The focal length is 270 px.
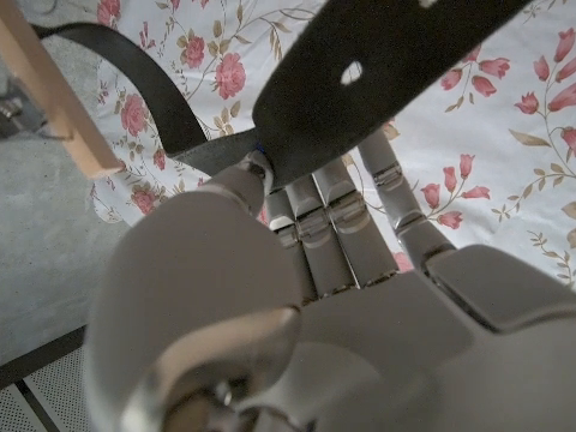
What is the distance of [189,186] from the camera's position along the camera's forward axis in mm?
524

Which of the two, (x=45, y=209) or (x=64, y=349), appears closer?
(x=45, y=209)

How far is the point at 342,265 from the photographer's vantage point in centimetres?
10.5

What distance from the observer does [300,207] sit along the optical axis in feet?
0.386

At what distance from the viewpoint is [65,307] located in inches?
40.31

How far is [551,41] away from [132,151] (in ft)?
2.247

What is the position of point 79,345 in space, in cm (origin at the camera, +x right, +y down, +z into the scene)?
(-79.1, 45.5, 107.1)

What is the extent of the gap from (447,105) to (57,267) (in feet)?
3.796

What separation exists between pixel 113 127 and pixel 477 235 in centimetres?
72.5

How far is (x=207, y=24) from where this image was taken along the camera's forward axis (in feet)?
1.487

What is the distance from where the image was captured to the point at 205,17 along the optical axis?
452mm

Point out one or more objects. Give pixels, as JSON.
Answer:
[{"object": "wooden strip", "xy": [42, 84]}, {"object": "black belt", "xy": [384, 60]}]

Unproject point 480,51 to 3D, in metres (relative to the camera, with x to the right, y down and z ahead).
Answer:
(0.198, -0.156, 0.265)

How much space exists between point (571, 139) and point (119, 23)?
752 millimetres

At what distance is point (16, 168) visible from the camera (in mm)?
721

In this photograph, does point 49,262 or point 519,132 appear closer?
point 519,132

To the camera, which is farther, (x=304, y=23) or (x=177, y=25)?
(x=177, y=25)

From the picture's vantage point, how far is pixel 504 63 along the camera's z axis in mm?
257
